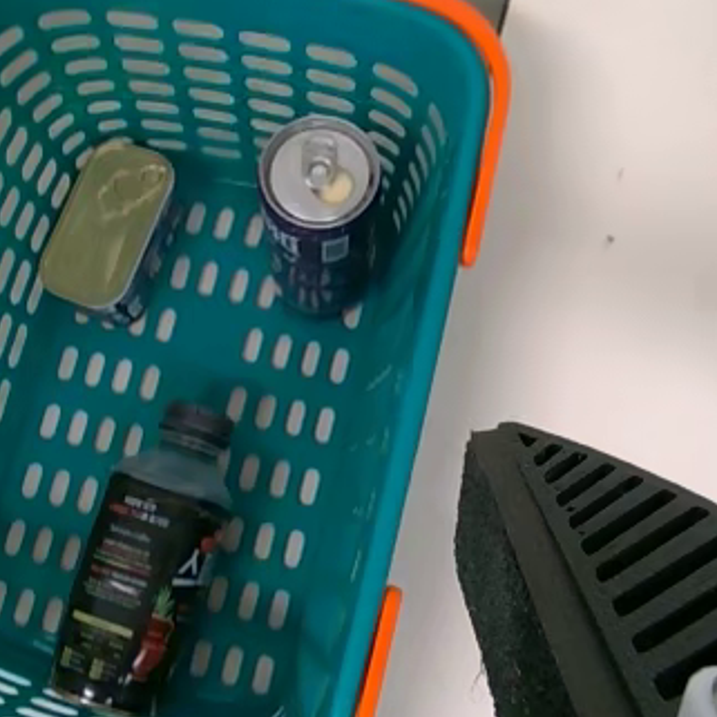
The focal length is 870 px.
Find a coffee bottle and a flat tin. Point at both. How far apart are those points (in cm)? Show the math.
Coffee bottle: at (141, 572), depth ≈ 44.1 cm
Flat tin: at (110, 231), depth ≈ 50.3 cm
Difference across the image ≈ 18.4 cm
Depth difference = 50.3 - 44.1 = 6.2 cm
Straight-line distance = √(difference across the image² + depth difference²) = √(18.4² + 6.2²) = 19.4 cm
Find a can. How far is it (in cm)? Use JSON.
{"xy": [320, 217], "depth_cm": 38.5}
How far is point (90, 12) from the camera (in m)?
0.432
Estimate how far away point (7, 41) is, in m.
0.430
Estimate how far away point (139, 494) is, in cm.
45.0
